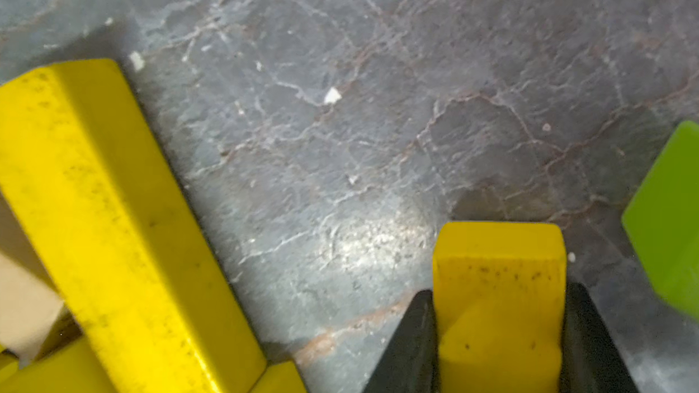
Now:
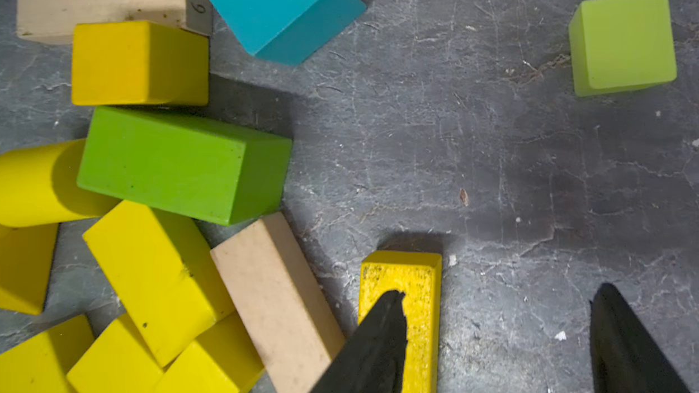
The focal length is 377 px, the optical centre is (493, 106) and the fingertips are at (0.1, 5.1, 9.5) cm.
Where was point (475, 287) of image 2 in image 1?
[184, 83]
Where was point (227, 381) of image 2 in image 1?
out of view
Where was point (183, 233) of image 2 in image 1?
out of view
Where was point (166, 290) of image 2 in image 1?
out of view
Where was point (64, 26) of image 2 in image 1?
out of view
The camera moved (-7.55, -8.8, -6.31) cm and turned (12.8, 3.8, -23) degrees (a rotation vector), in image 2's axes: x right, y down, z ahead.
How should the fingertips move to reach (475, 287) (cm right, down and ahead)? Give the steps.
Same point in image 1: (184, 83)
Lens distortion: small
With the camera's turn undone = (184, 83) rotated by (-12.8, -3.8, 23) degrees = (168, 38)
Disparity in x = 168 - 475 = -307 px
Pixels from centre = 168 - 493 = -325 px
Depth = (focal length * move right - pixels from centre * move ahead) / disparity = (377 * (-7.55) - (-325) * (-6.31)) / (-307) = (-2846.35 - 2050.75) / (-307) = -4897.1 / (-307) = 16.0 cm
Right of the camera: about -0.8 cm
Down from the camera: about 7.2 cm
Offset = (right, down, depth) - fingertips = (-0.8, 7.2, 16.0) - (0.1, 5.1, 9.5) = (-0.9, 2.1, 6.5) cm
Between the fingers? no
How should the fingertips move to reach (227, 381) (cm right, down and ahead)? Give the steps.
Same point in image 1: out of view, so can't triangulate
Depth by eye: about 13.6 cm
Right of the camera: about -9.6 cm
Down from the camera: about 9.3 cm
Offset = (right, down, depth) - fingertips = (-9.6, 9.3, 13.6) - (0.1, 5.1, 9.5) = (-9.7, 4.2, 4.1) cm
Between the fingers? no
